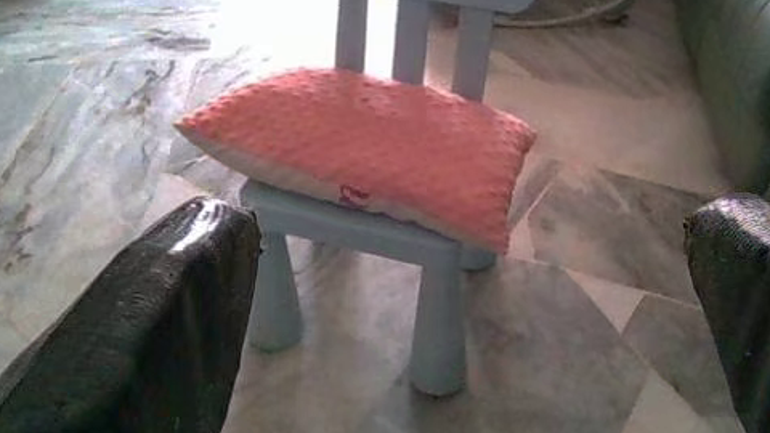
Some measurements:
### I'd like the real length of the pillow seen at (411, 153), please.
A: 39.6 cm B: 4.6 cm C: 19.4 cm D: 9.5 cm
A

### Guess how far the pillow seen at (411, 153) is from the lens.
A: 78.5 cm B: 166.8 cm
A

